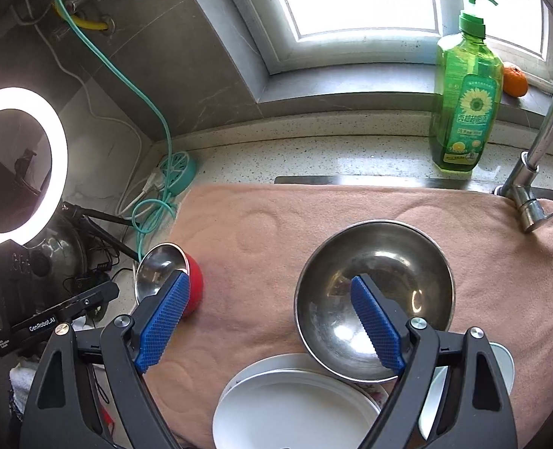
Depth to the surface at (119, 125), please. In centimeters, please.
Close to 45.1 centimeters.
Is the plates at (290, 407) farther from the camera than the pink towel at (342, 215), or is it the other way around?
That would be the pink towel.
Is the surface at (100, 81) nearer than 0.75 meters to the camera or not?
Yep
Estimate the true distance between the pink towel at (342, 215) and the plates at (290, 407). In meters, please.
It comes to 0.246 meters.
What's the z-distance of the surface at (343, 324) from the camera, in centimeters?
Somewhere near 20.1 centimeters.
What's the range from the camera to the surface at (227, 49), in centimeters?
Around 28.8 centimeters.
